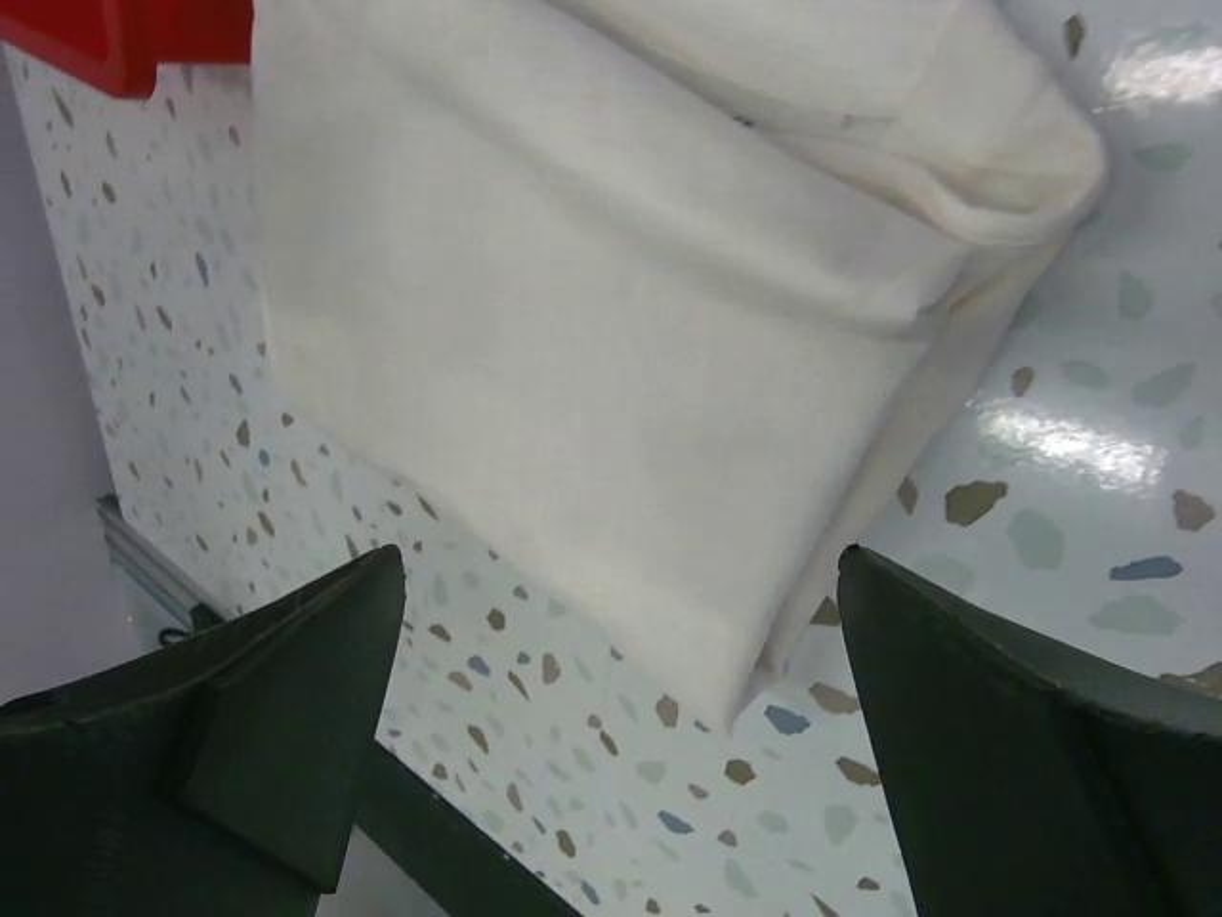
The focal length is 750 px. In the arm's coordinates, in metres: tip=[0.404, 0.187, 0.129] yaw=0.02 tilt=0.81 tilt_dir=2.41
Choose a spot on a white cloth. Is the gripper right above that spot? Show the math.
White cloth: at (655, 335)
Going straight down, the gripper lands at: (811, 444)
Offset right in the image ≈ -0.052 m
Offset up in the image ≈ 0.026 m
Image right, in the arm's axes = (cos(yaw), sin(yaw)) = (cos(0.02), sin(0.02)) = (1.000, 0.020)
Image up, in the arm's axes = (-sin(yaw), cos(yaw)) = (-0.020, 1.000)
Move = offset right * image right + offset up * image up = -0.052 * (1.000, 0.020) + 0.026 * (-0.020, 1.000) = (-0.053, 0.025) m
Goal = tip + move = (0.404, 0.187) + (-0.053, 0.025) = (0.351, 0.212) m
Distance to move = sqrt((-0.053)^2 + 0.025^2) = 0.059 m
Lined up (within 0.02 m)? 0.059 >= 0.02, so no
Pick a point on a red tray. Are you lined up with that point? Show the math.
Red tray: at (111, 42)
Going straight down, the gripper lands at: (811, 444)
Offset right in the image ≈ -0.267 m
Offset up in the image ≈ 0.121 m
Image right, in the arm's axes = (cos(yaw), sin(yaw)) = (cos(0.02), sin(0.02)) = (1.000, 0.020)
Image up, in the arm's axes = (-sin(yaw), cos(yaw)) = (-0.020, 1.000)
Move = offset right * image right + offset up * image up = -0.267 * (1.000, 0.020) + 0.121 * (-0.020, 1.000) = (-0.269, 0.116) m
Goal = tip + move = (0.404, 0.187) + (-0.269, 0.116) = (0.135, 0.303) m
Distance to move = sqrt((-0.269)^2 + 0.116^2) = 0.293 m
Lined up (within 0.02 m)? 0.293 >= 0.02, so no
